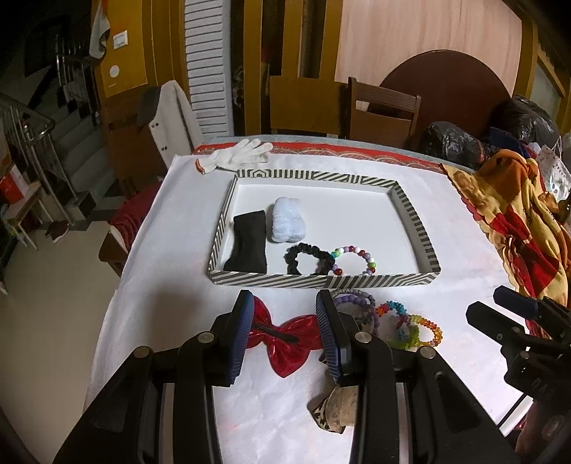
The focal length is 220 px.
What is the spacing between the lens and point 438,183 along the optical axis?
499 mm

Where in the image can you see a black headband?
(247, 246)

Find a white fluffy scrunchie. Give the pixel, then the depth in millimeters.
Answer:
(287, 223), 311 millimeters

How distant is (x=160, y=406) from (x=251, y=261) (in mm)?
222

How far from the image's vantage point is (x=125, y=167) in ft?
2.69

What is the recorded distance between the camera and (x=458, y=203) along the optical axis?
45.0 centimetres

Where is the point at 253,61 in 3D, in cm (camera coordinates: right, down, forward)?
(-14.6, -80.5, 74.5)

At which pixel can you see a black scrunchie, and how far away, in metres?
(308, 259), 0.316 metres

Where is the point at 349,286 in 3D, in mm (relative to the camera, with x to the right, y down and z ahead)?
(85, 63, 281)

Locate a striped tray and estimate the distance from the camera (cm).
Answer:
(321, 280), 26.5 cm

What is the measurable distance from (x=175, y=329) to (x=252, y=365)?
106mm

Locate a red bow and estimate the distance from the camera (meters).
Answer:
(285, 332), 0.236 meters

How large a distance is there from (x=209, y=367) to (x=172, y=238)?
1.027 feet

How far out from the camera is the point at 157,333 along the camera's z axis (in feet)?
0.75

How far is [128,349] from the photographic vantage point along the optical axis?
0.21 m

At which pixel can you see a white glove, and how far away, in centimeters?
[238, 155], 48.8 centimeters

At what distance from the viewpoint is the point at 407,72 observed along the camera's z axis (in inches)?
30.92

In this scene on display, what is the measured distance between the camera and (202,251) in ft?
1.04

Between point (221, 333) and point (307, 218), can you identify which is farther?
point (307, 218)

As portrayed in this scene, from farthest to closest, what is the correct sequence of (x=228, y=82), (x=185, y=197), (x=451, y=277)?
(x=228, y=82) → (x=185, y=197) → (x=451, y=277)

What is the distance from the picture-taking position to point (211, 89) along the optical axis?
830mm

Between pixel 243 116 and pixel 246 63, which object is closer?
pixel 246 63

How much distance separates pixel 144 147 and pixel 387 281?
42.06 inches
